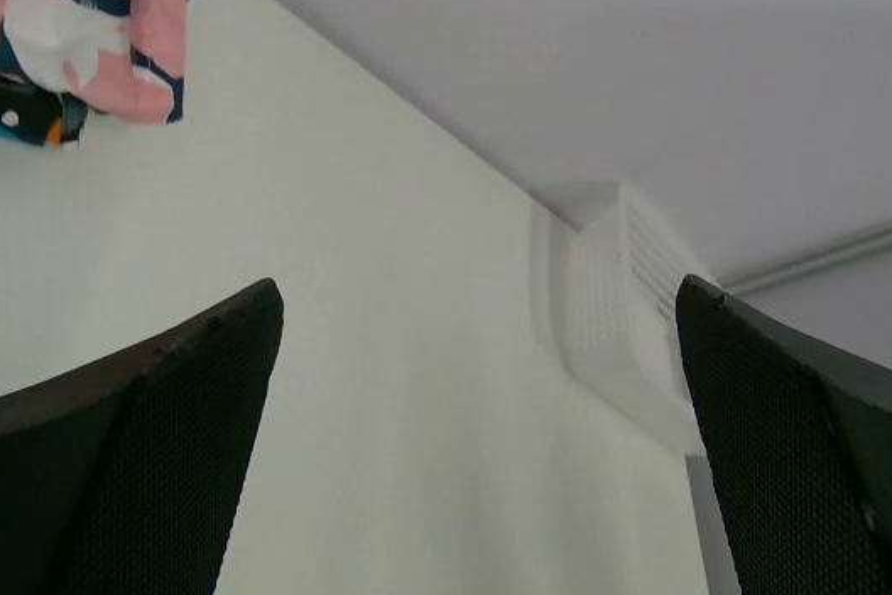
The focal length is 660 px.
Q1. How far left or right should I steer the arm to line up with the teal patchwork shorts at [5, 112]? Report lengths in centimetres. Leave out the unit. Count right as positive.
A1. -24.7

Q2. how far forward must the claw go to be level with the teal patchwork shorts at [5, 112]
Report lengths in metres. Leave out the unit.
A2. 0.176

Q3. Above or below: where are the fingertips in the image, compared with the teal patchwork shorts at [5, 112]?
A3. below

